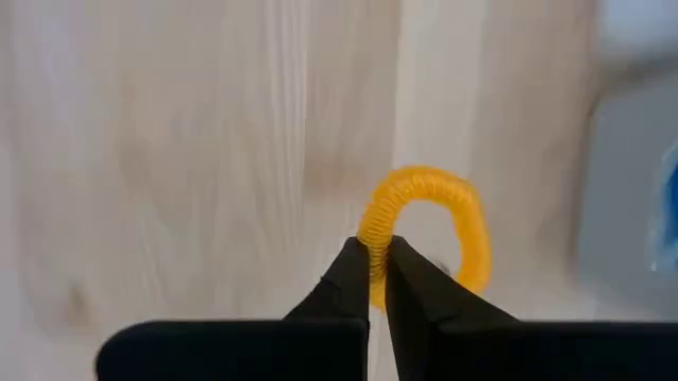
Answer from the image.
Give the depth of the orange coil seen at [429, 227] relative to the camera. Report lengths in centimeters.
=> 19.2 cm
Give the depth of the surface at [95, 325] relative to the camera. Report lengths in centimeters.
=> 17.5 cm
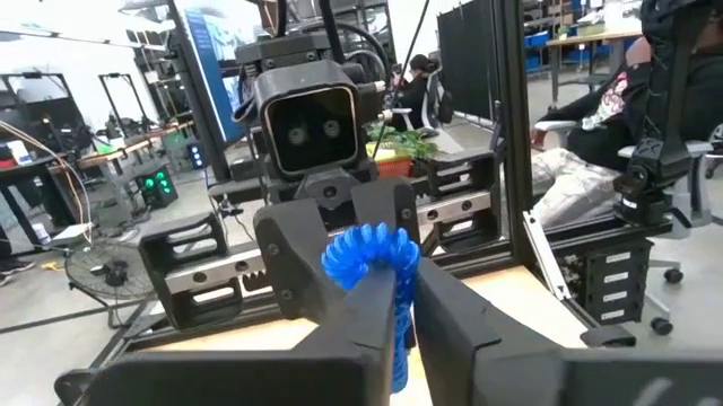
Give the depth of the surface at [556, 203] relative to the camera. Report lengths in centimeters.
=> 137.7 cm
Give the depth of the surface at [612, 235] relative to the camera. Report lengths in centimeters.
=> 65.4 cm
